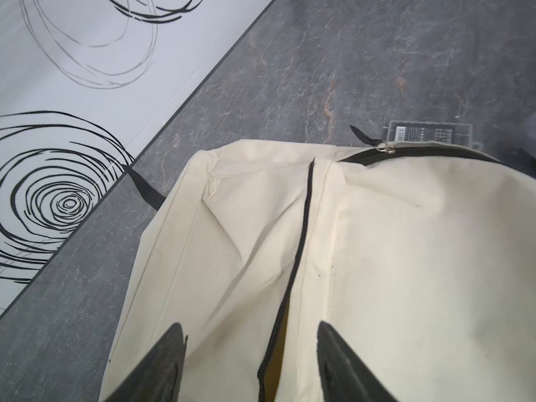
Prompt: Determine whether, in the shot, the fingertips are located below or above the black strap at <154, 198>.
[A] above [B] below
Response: [B]

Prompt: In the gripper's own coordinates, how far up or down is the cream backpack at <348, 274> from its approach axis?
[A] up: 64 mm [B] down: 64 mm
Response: [B]

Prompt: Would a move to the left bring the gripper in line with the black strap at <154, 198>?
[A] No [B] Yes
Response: [B]

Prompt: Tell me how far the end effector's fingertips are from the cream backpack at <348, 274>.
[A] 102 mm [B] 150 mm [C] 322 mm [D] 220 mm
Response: [B]

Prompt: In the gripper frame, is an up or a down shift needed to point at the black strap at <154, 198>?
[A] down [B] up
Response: [A]

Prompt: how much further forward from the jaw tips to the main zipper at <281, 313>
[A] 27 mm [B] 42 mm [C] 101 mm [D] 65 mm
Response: [D]

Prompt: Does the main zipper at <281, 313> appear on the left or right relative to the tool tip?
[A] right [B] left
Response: [A]

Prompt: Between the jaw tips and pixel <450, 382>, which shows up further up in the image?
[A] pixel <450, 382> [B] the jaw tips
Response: [B]

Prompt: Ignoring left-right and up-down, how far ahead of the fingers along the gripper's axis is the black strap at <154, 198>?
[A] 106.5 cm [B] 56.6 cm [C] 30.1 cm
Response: [C]

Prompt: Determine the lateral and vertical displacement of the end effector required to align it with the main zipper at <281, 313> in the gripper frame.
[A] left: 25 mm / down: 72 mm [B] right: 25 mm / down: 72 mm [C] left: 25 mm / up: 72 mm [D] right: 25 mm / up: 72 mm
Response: [B]

